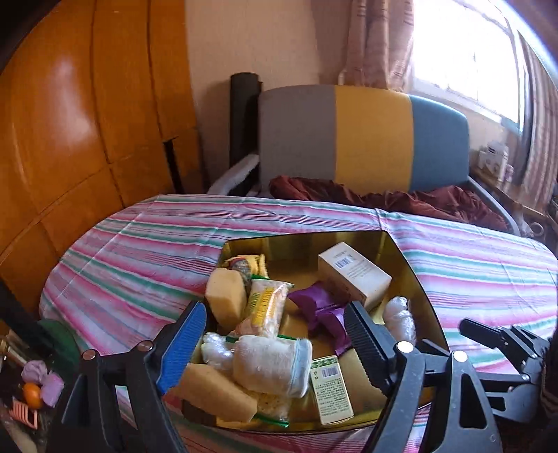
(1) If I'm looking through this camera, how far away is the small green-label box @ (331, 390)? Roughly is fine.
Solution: ~16 cm
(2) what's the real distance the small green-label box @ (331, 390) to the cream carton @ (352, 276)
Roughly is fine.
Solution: ~14 cm
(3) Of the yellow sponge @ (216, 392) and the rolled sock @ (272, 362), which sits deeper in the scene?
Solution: The rolled sock
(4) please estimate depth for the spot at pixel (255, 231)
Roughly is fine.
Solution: ~44 cm
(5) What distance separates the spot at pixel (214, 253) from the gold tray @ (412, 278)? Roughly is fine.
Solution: ~34 cm
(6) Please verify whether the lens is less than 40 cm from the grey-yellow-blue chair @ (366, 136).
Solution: No
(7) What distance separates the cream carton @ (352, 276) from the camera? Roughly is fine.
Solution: ~26 cm
